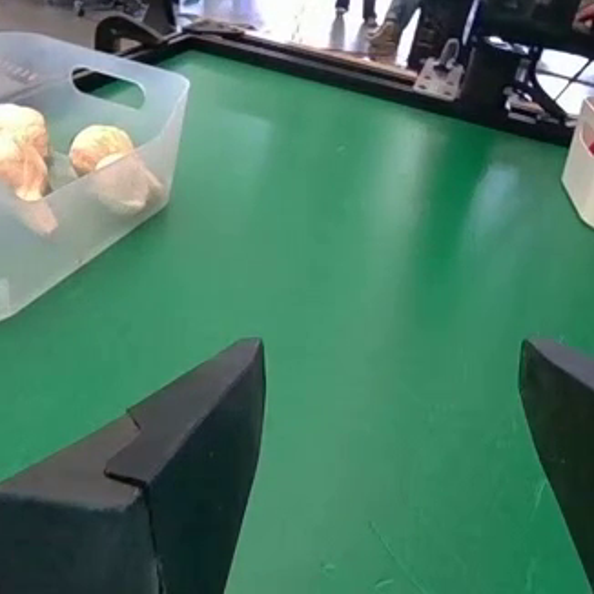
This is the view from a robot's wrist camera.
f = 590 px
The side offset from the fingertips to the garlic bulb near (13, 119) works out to 8.4 inches to the left.
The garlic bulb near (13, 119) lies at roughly 14.3 inches from the camera.
